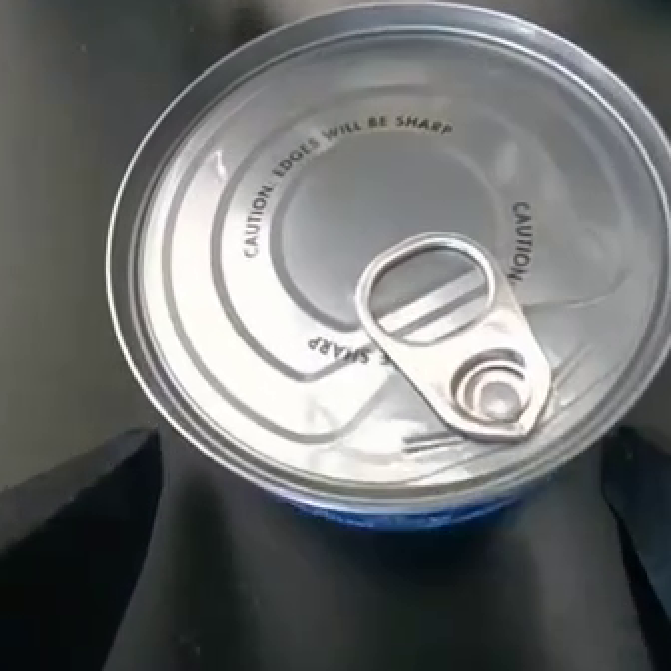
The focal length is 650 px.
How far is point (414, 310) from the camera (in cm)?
10.1
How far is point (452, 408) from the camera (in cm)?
9.5
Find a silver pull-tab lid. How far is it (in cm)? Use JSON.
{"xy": [400, 256], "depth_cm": 10.3}
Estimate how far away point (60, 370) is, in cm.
12.1
